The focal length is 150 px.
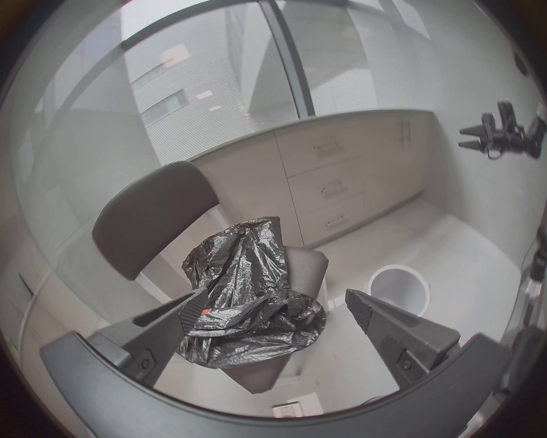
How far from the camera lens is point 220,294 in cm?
34.8

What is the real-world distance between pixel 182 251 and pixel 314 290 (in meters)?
0.723

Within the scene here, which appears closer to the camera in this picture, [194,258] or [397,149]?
[194,258]

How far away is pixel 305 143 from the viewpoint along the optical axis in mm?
595

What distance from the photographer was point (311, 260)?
38.5 cm

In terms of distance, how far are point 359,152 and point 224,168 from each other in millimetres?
665

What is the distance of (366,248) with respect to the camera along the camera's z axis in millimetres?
847

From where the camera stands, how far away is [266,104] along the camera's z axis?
0.895 m

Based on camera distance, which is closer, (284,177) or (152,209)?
(152,209)

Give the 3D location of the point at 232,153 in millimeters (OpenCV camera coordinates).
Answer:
(-165, -268, 557)

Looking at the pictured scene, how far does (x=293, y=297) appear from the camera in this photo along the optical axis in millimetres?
249

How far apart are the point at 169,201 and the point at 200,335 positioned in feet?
1.178

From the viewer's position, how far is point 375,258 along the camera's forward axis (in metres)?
0.766

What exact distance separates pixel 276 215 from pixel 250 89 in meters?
0.863

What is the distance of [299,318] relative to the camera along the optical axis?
9.42 inches

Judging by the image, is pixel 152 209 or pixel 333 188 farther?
pixel 333 188

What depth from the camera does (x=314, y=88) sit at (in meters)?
0.836

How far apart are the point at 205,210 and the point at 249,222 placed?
0.156 m

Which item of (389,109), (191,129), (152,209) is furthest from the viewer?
(191,129)

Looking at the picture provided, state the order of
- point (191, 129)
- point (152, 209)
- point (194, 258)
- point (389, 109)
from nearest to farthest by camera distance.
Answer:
point (152, 209), point (194, 258), point (389, 109), point (191, 129)

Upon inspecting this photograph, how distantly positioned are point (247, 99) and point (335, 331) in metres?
1.437

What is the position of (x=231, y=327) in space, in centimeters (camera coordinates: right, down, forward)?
(-8.7, 22.6, 25.9)

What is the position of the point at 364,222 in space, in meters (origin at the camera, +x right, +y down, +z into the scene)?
(0.694, 0.021, 1.015)
